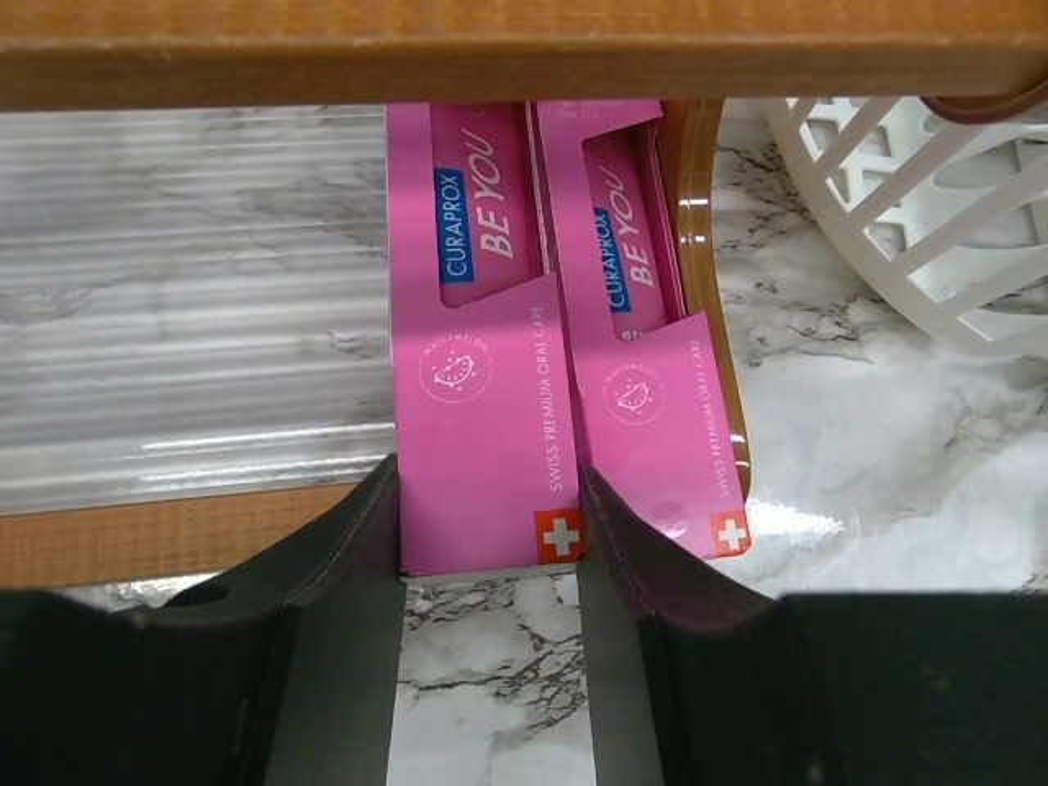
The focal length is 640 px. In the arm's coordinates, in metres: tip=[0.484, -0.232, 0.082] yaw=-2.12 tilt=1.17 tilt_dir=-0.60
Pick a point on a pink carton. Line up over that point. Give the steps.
Pink carton: pixel (482, 393)
Spot straight below the gripper: (500, 481)
Gap right in the image ≈ -0.004 m
Gap up in the image ≈ 0.021 m
Image right, in the arm's axes = (cos(yaw), sin(yaw)) = (cos(-2.12), sin(-2.12)) = (-0.522, -0.853)
Image up, in the arm's axes = (-sin(yaw), cos(yaw)) = (0.853, -0.522)
Move = gap right * image right + gap up * image up = -0.004 * (-0.522, -0.853) + 0.021 * (0.853, -0.522) = (0.020, -0.008) m
Target = tip + move = (0.484, -0.232) + (0.020, -0.008) = (0.504, -0.240) m
Distance to move = sqrt(0.020^2 + (-0.008)^2) = 0.022 m
Lined up already (within 0.02 m)? 0.022 >= 0.02, so no
